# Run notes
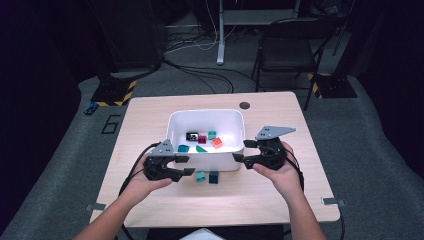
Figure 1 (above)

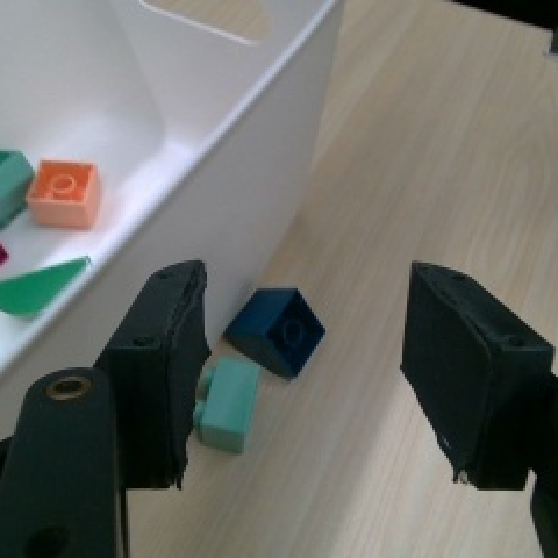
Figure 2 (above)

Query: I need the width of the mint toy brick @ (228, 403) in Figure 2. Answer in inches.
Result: about 0.8 inches
